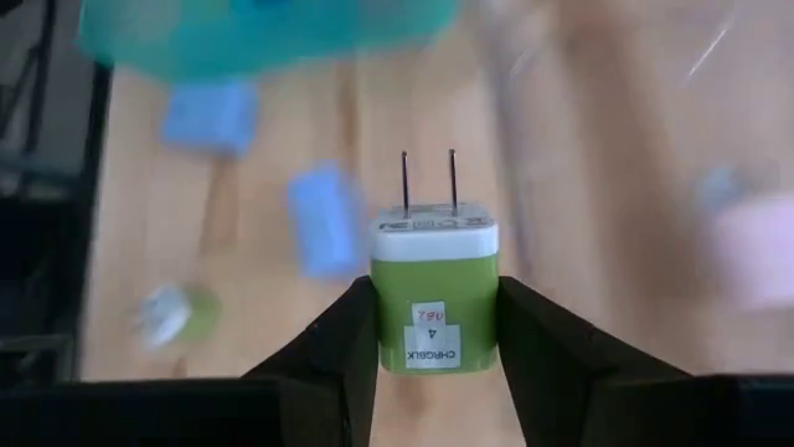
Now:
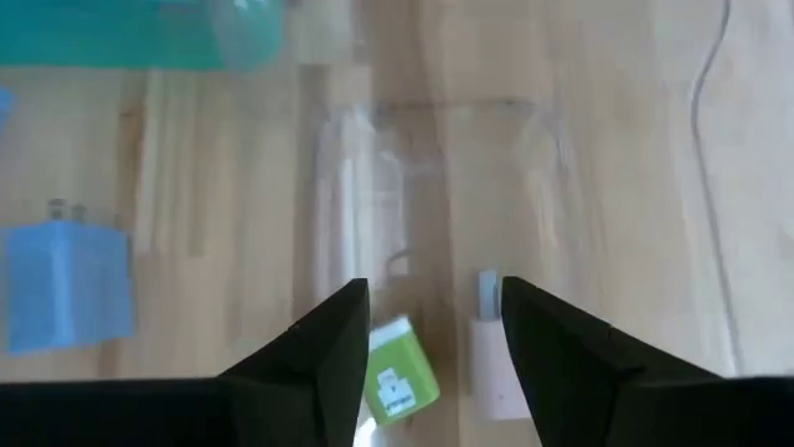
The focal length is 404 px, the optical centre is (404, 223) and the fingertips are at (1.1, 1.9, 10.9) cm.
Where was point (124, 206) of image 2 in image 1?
[349, 170]
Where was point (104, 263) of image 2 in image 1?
[348, 208]
